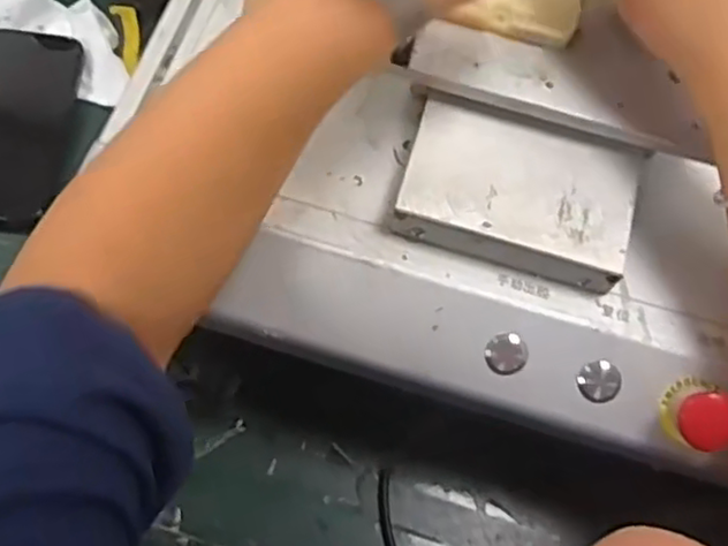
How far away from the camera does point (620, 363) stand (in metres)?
0.405

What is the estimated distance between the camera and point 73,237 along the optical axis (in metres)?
0.312

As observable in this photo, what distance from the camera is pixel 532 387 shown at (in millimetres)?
410

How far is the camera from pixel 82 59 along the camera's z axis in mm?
600

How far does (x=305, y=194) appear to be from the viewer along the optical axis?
414 millimetres

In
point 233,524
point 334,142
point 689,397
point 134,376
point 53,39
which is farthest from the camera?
point 53,39

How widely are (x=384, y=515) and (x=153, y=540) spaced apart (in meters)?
0.144

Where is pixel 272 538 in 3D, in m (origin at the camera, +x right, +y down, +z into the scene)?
(-0.057, 0.167, 0.479)

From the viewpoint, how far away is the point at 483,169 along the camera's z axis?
1.322ft

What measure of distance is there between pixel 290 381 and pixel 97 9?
36.0 cm

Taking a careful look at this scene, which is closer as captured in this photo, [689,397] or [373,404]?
[689,397]

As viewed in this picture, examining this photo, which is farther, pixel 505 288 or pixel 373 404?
pixel 373 404

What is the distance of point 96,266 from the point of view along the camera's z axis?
1.028ft

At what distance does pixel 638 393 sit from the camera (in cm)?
40.3

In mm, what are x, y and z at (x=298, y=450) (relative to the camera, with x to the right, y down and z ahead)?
(-43, 117, 502)

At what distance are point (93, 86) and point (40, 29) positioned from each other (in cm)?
7.2

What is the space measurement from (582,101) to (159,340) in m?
0.250

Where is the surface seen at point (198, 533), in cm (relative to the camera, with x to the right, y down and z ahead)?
(-10.3, 16.2, 47.3)

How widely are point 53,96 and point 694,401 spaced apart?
49.0cm

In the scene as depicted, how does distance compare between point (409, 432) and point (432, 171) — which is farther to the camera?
point (409, 432)

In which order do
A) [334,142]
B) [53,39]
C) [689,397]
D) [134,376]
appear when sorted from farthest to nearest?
[53,39]
[334,142]
[689,397]
[134,376]

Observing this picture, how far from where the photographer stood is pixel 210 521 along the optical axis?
47.7cm

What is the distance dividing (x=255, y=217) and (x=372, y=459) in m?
0.224
